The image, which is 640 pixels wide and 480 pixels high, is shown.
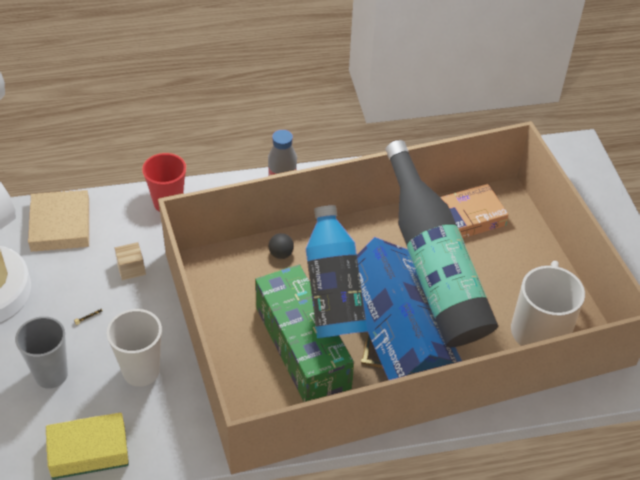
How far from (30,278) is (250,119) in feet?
5.491

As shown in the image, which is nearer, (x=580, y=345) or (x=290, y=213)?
(x=580, y=345)

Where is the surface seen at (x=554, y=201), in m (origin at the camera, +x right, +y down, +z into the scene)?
(0.365, -0.060, 1.649)

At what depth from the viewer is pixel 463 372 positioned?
1.382 meters

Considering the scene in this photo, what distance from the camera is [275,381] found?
1484 mm

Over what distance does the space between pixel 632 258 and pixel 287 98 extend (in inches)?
69.99

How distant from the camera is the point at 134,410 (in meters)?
1.450

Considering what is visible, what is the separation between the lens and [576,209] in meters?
1.584

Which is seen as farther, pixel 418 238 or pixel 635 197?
pixel 635 197

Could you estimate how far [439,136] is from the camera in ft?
10.414

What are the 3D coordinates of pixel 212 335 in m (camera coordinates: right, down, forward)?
(-0.155, 0.138, 1.533)

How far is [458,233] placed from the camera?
1.460 m

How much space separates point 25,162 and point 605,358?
2.046 metres

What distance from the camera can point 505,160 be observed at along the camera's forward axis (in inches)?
67.82

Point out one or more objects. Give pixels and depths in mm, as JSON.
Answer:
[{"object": "box", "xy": [400, 312], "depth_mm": 1454}]

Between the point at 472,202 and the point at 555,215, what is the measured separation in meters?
0.130

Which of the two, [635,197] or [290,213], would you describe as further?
[635,197]

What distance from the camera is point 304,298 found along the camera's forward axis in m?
1.493
